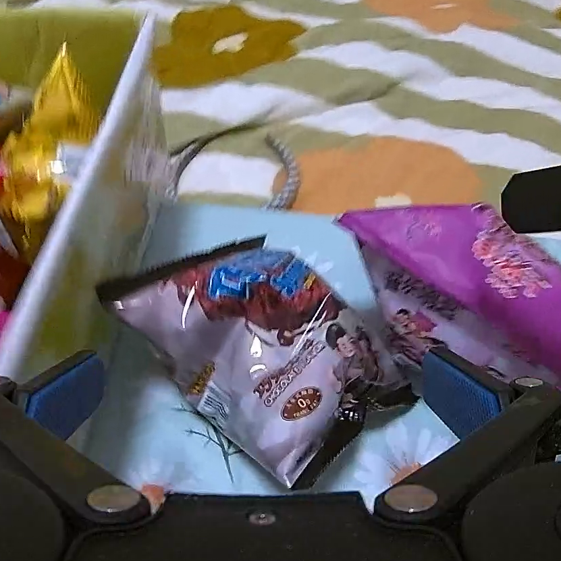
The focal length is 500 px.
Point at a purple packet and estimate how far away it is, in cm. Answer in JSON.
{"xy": [254, 338], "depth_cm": 20.0}
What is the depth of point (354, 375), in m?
0.192
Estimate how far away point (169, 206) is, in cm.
31.6
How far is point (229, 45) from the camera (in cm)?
72.0
